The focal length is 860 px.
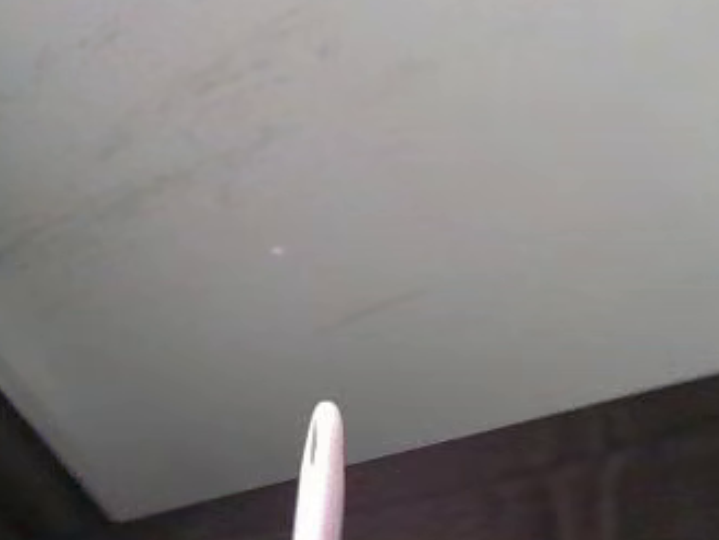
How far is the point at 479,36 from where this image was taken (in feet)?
2.182

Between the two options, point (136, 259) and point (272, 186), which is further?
point (136, 259)

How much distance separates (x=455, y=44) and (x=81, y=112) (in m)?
0.338

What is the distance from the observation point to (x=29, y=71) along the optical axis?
757 millimetres

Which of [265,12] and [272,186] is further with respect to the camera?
[272,186]

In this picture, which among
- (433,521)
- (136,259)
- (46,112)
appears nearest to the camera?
(433,521)

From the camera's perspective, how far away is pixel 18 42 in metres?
0.746

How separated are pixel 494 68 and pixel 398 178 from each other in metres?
0.120

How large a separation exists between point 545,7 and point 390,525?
0.398 m

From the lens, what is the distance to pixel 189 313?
857mm

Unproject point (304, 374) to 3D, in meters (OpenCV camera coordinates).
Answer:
(-0.056, 0.106, 0.864)

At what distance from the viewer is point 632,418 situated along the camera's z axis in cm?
41.6

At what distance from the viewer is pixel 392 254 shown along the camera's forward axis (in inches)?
30.47

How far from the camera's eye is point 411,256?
0.771 metres

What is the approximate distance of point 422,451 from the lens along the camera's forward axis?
47.7 cm

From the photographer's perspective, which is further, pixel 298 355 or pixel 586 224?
pixel 298 355

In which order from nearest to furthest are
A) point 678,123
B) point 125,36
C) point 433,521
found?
point 433,521 → point 678,123 → point 125,36

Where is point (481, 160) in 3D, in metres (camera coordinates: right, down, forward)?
(0.097, -0.087, 0.713)

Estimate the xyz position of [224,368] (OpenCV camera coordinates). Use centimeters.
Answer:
(-14.1, 10.2, 88.2)

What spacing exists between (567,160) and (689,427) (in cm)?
34.5

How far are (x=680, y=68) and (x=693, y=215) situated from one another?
0.390ft

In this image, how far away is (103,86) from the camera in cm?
75.1

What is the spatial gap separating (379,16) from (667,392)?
14.99 inches
